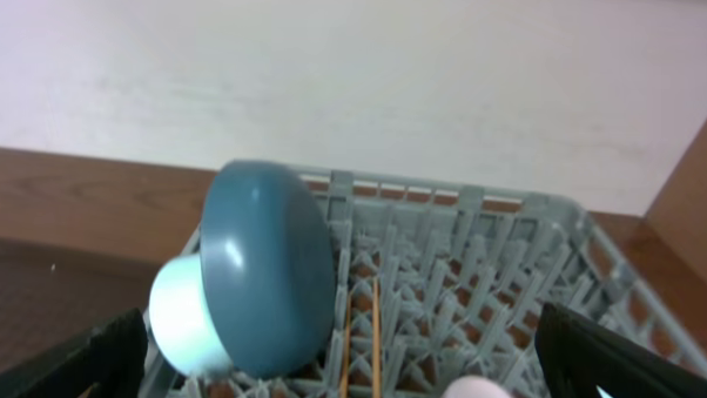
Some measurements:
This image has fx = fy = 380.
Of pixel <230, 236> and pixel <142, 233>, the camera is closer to pixel <230, 236>.
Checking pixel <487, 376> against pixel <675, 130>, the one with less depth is pixel <487, 376>.
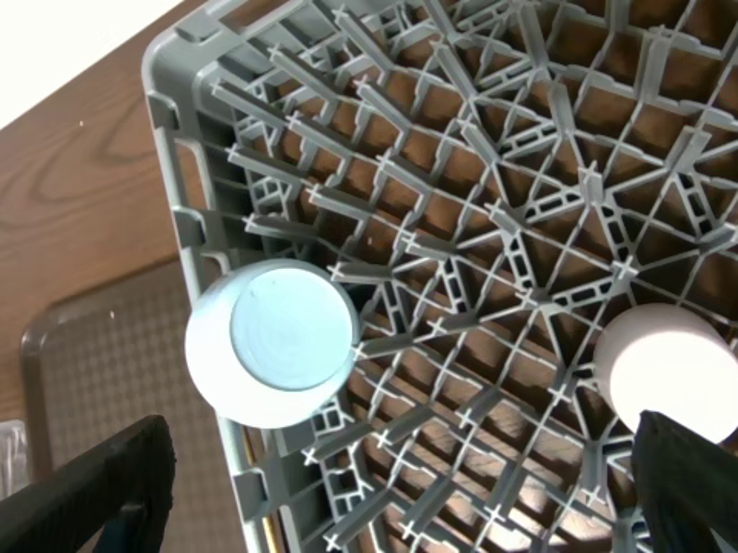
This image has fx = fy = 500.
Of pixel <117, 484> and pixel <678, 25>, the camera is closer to pixel <117, 484>.
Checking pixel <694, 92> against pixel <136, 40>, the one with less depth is pixel <694, 92>.
